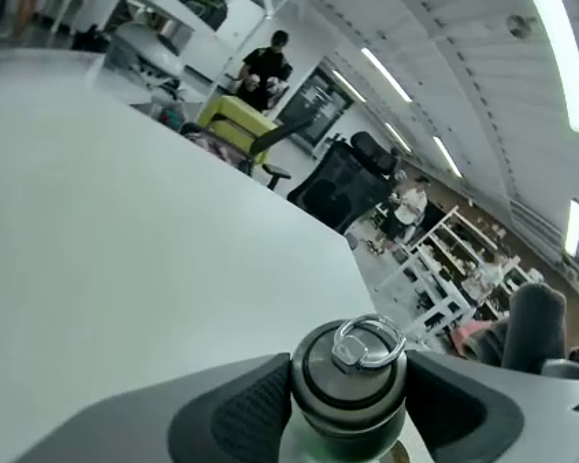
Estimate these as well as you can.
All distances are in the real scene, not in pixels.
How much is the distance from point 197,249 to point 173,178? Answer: Approx. 14.5 cm
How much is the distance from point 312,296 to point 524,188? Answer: Approx. 436.6 cm
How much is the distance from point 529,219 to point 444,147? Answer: Approx. 228.2 cm
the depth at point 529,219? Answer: Approx. 221.6 cm
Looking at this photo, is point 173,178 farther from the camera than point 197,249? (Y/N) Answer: Y
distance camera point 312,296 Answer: Approx. 30.3 cm
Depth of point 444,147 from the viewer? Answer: Approx. 342.9 cm
